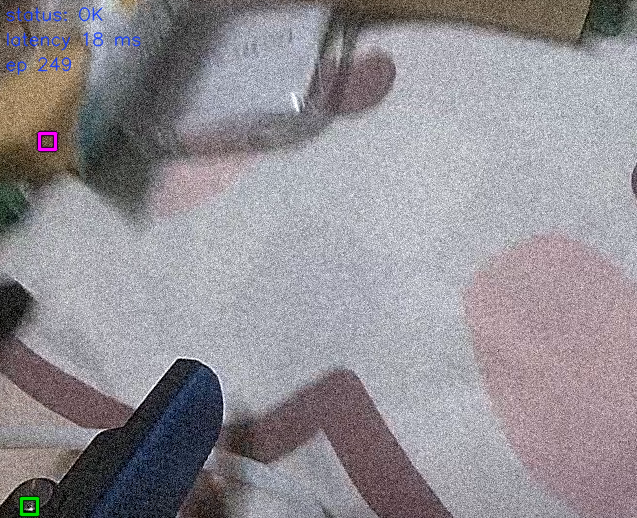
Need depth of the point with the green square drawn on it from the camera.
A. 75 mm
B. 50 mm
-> A
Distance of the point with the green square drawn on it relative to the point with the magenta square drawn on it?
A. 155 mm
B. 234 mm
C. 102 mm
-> A
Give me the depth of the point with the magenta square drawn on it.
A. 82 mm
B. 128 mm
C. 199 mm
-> C
